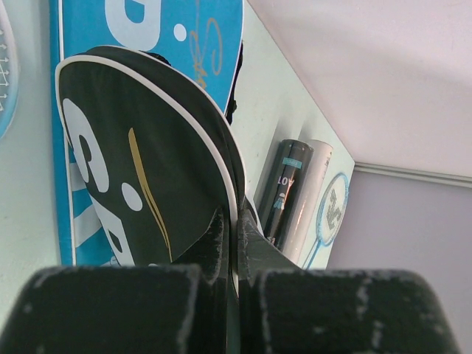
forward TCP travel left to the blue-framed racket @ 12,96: 118 mm
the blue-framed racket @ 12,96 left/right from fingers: left: 181 mm
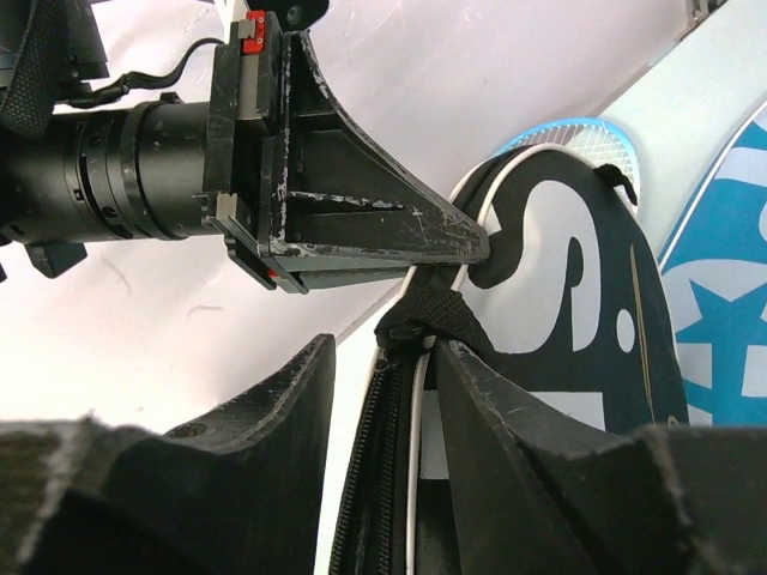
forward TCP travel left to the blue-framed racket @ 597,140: 310 mm
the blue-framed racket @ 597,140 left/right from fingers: right: 200 mm
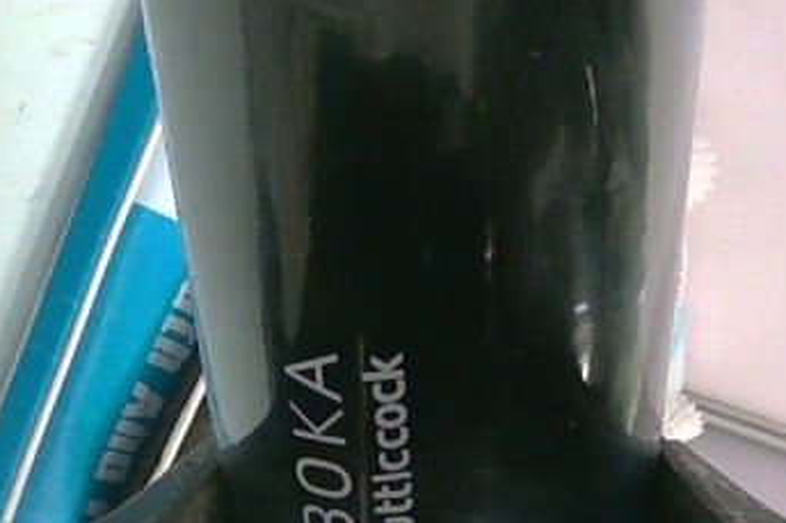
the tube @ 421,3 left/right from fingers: left: 2 mm
